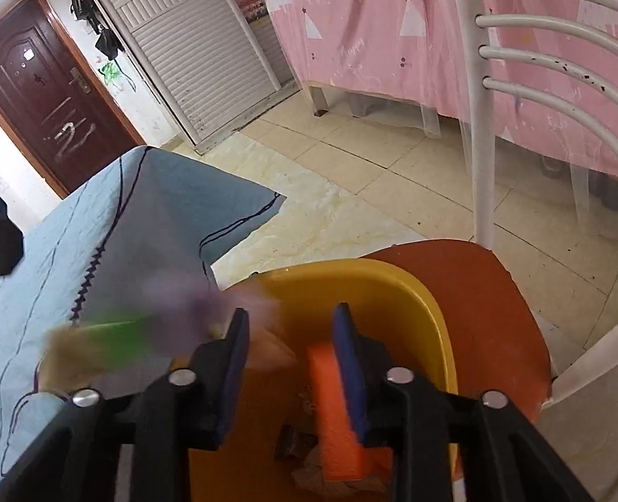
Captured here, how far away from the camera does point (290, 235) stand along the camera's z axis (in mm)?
1282

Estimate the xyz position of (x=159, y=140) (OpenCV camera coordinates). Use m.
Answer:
(-1.294, -0.953, 2.465)

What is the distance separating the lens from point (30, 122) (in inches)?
67.47

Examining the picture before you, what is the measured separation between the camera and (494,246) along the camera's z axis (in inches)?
35.54

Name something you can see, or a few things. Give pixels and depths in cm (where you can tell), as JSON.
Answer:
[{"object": "orange box", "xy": [334, 409]}, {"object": "orange chair seat", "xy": [492, 299], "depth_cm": 39.3}]

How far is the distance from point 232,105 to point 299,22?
3.071 feet

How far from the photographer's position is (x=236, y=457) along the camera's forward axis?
10.67 inches

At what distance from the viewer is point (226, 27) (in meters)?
1.75

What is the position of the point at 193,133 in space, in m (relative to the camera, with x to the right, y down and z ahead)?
(-0.800, -0.817, 2.037)

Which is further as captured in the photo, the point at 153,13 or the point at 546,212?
the point at 153,13

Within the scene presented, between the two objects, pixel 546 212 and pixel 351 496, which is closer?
pixel 351 496

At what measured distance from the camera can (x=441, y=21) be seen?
0.80 m

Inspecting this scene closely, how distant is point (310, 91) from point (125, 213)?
5.767ft

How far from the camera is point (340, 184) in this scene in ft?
4.47

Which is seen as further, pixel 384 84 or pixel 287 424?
pixel 384 84

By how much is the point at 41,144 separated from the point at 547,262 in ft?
10.63

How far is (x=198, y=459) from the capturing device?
8.86 inches

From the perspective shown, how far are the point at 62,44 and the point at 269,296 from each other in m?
2.81
